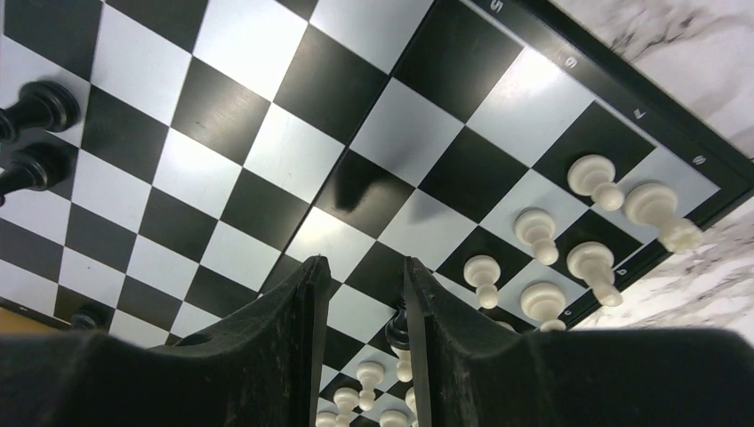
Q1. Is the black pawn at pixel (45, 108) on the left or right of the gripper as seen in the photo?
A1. left

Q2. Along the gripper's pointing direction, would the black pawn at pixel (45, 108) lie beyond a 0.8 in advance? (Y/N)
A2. Y

